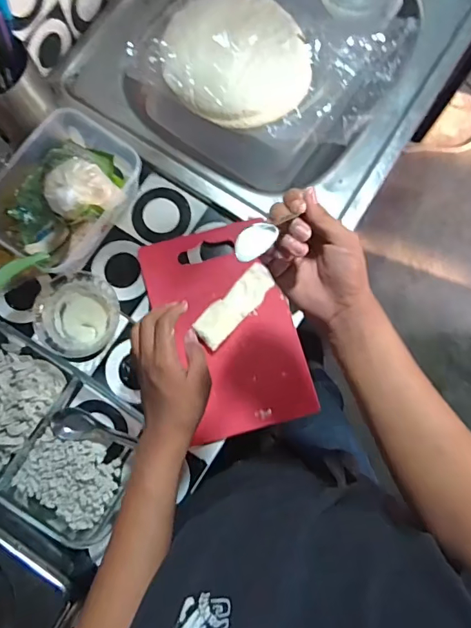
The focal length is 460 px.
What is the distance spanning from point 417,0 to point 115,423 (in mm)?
807

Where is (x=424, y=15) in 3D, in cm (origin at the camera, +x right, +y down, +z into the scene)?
(30.3, -48.2, 71.9)

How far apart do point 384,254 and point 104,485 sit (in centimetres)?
123.6

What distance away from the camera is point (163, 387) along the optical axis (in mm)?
462

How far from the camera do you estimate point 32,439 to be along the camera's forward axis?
0.585m

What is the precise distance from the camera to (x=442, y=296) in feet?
4.962

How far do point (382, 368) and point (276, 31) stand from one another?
50.1 cm

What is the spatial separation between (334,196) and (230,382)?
0.308m

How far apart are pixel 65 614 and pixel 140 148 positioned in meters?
0.576

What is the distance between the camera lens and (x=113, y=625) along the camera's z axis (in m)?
0.399

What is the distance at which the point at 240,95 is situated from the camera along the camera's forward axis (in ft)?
2.006

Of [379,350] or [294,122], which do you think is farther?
[294,122]

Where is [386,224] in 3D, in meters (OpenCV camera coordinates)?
(0.502, -0.307, 1.537)

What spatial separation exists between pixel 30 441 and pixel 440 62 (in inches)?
31.41

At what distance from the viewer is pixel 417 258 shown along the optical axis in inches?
60.11

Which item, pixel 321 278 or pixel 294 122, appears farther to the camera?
pixel 294 122

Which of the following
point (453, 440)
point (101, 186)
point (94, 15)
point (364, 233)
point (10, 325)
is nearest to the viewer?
point (453, 440)

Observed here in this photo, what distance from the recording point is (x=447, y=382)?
1526mm

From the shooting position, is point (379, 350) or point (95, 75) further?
point (95, 75)

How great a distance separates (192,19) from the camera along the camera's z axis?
0.631 meters

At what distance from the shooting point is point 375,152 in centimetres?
67.6

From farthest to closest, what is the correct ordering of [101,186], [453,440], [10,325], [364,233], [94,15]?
[364,233] → [94,15] → [10,325] → [101,186] → [453,440]

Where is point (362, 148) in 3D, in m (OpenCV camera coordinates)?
(0.191, -0.252, 0.684)
